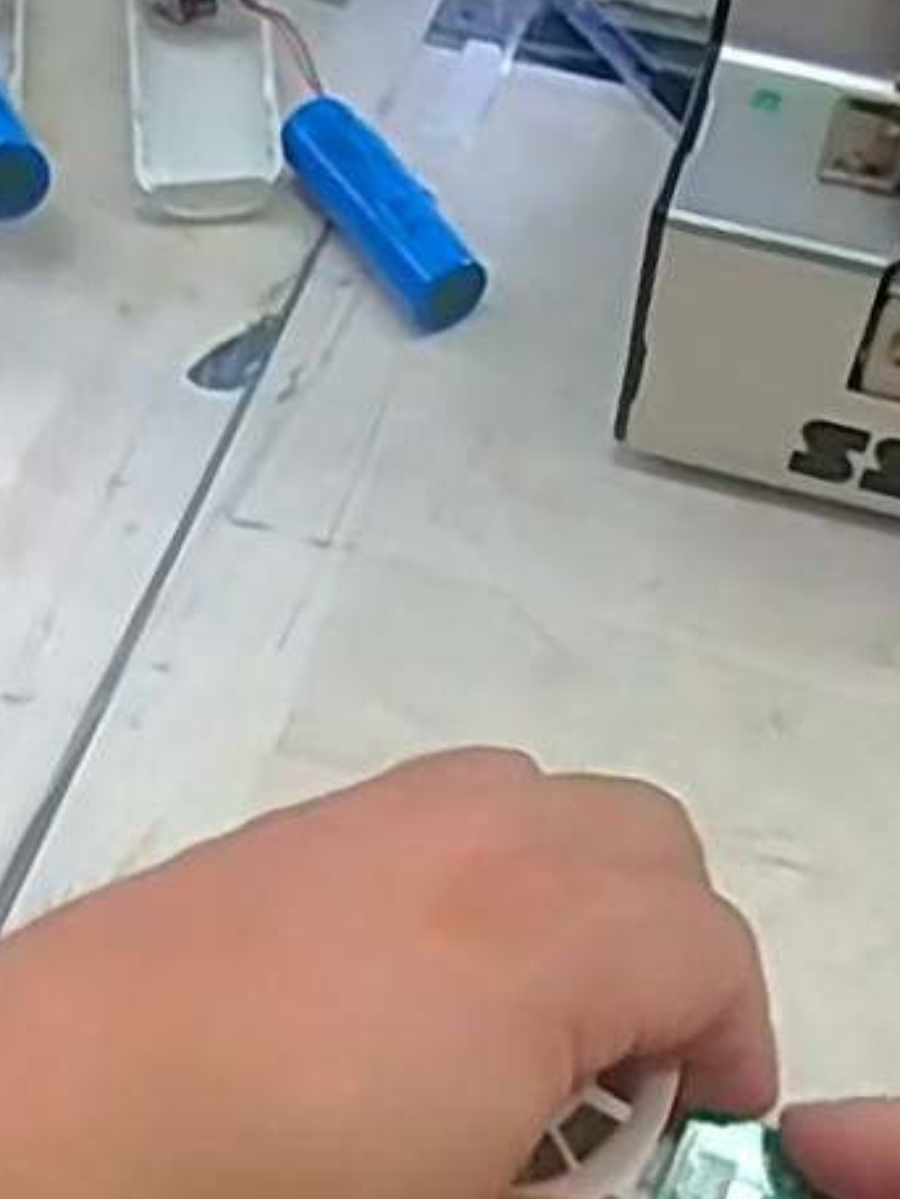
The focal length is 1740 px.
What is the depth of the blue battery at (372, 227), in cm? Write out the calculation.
Opposite edges: (297, 106), (467, 314)
Physical size ≈ 7.1 cm
Apparent size = √((467 − 297)² + (314 − 106)²) = 269 px
Depth = focal length × physical size / apparent size = 1740 × 7.1 / 269 = 45.9 cm
